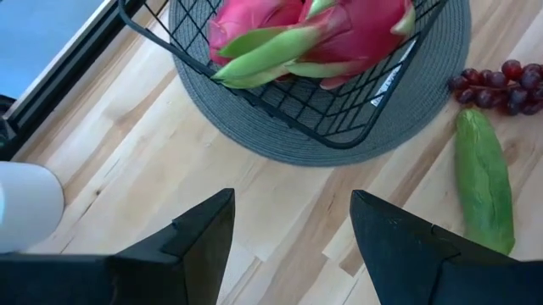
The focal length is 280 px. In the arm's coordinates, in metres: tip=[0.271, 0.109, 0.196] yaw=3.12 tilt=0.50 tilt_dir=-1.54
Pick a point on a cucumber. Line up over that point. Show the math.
Cucumber: pixel (484, 185)
Going straight down, the gripper lands at: (288, 199)
Gap right in the image ≈ 0.200 m
Gap up in the image ≈ 0.013 m
Image right, in the arm's axes = (cos(yaw), sin(yaw)) = (cos(3.12), sin(3.12)) = (-1.000, 0.022)
Image up, in the arm's axes = (-sin(yaw), cos(yaw)) = (-0.022, -1.000)
Move = gap right · image right + gap up · image up = 0.200 · (-1.000, 0.022) + 0.013 · (-0.022, -1.000) = (-0.200, -0.009) m
New position = tip + move = (0.271, 0.109) + (-0.200, -0.009) = (0.071, 0.100) m
Length of the move = √((-0.200)² + (-0.009)²) = 0.200 m
Lined up before moving (within 0.02 m)? 0.200 ≥ 0.02, so no
